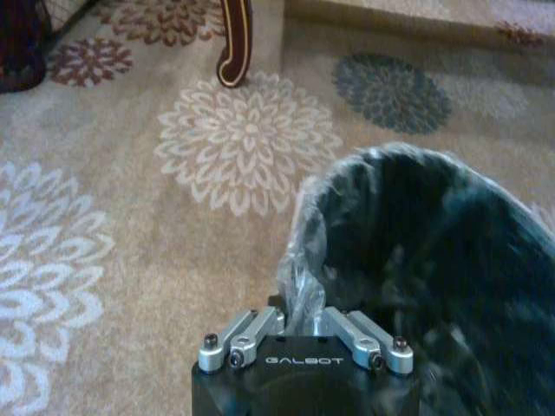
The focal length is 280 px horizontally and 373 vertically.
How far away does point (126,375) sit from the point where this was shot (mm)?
382 mm
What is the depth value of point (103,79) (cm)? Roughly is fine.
75 cm
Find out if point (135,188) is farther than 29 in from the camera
No
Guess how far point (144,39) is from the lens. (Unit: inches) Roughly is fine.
35 in
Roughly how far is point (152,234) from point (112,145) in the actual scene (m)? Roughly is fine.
0.23 m
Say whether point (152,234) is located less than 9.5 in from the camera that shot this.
No
